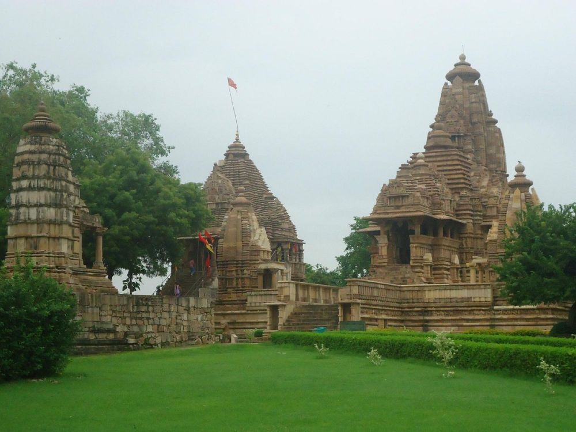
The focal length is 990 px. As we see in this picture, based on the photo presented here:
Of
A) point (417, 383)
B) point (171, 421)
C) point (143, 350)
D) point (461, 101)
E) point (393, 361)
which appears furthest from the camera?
point (461, 101)

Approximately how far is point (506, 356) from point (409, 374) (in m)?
1.96

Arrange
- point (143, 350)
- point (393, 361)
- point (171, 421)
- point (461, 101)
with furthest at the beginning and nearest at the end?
1. point (461, 101)
2. point (143, 350)
3. point (393, 361)
4. point (171, 421)

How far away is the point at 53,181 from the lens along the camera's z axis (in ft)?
97.7

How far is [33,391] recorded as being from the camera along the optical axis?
59.5 feet

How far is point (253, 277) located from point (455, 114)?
50.3ft

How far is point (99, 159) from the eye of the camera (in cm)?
4800

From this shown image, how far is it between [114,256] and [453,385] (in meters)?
25.1

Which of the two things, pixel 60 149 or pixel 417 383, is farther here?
pixel 60 149

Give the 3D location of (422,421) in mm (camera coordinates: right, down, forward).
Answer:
(1918, 2928, 14156)

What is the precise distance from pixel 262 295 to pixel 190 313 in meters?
8.11

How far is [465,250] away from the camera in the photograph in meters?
48.7

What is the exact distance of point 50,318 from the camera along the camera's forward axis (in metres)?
20.8

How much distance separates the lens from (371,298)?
1449 inches

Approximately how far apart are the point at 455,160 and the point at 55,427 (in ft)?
128

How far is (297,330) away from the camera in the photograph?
35312 millimetres

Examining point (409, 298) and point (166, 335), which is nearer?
point (166, 335)

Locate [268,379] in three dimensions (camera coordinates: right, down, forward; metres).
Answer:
(-0.37, 3.17, 19.22)

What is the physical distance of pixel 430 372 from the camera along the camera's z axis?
794 inches

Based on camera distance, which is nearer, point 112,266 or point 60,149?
point 60,149

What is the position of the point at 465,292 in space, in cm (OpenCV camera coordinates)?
(664, 286, 3722)

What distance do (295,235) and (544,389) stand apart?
43.2m

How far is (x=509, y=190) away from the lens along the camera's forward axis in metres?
47.2
